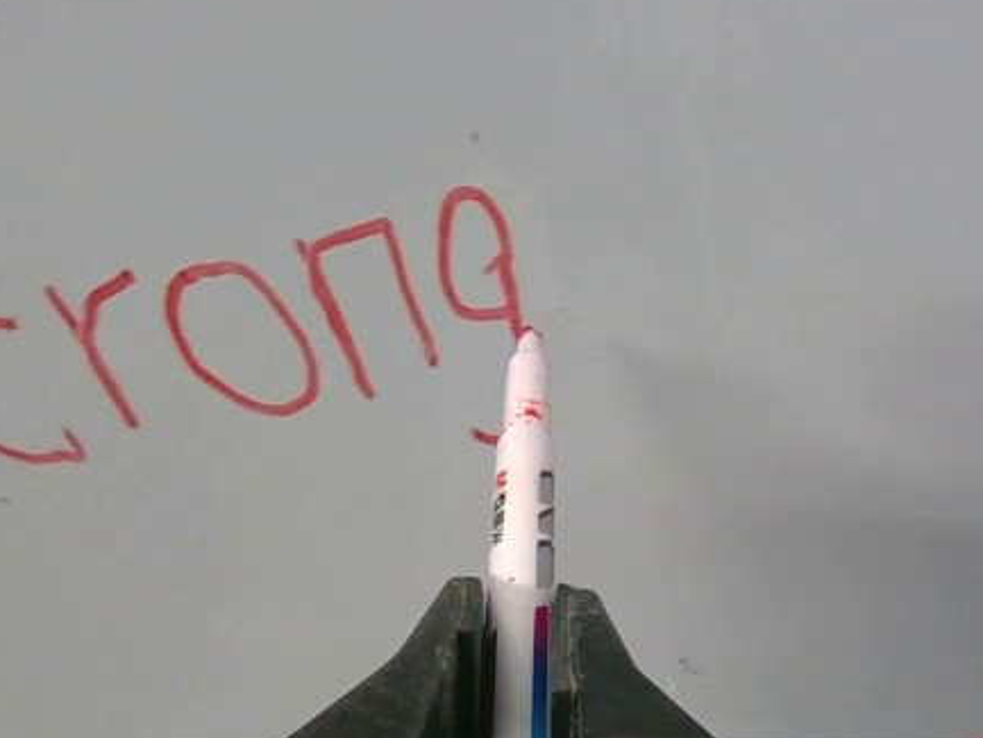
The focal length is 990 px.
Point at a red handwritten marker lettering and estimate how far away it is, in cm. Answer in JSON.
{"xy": [200, 271], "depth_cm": 22.4}
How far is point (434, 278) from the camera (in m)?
0.23
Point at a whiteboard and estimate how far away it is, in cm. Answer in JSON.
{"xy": [909, 210], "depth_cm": 23.1}
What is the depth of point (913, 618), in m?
0.31
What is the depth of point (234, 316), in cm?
23.1
